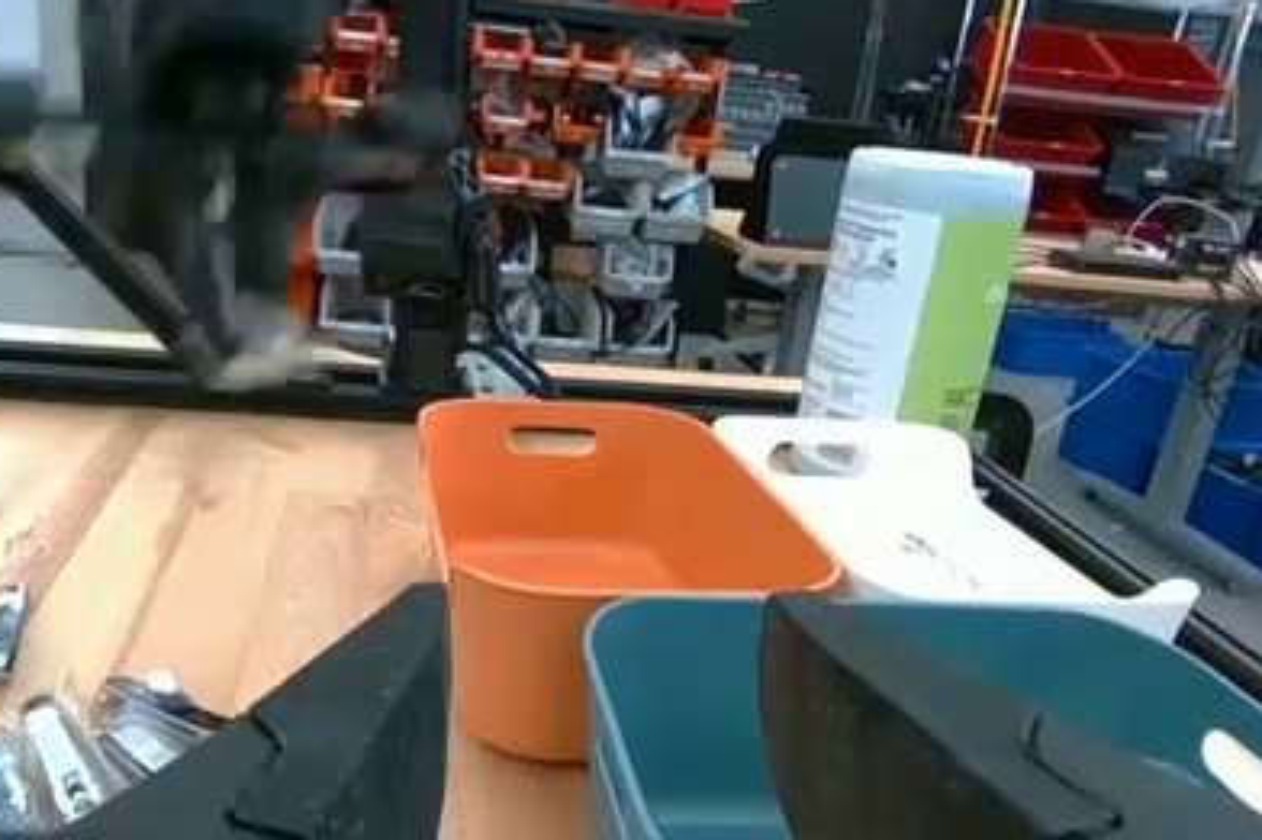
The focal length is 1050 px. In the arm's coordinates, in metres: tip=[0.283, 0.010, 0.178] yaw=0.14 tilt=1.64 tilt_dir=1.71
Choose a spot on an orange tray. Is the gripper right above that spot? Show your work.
Orange tray: pixel (597, 503)
Going straight down, the gripper lands: below the image
Offset right in the image ~ 0.053 m
Offset up in the image ~ 0.416 m
Image right, in the arm's axes = (cos(yaw), sin(yaw)) = (cos(0.14), sin(0.14)) = (0.990, 0.140)
Image up, in the arm's axes = (-sin(yaw), cos(yaw)) = (-0.140, 0.990)
Move = offset right * image right + offset up * image up = 0.053 * (0.990, 0.140) + 0.416 * (-0.140, 0.990) = (-0.006, 0.419) m
Goal = tip + move = (0.283, 0.010) + (-0.006, 0.419) = (0.277, 0.429) m
Length of the move = sqrt((-0.006)**2 + 0.419**2) = 0.419 m
Lined up (within 0.02 m)? 0.419 >= 0.02, so no
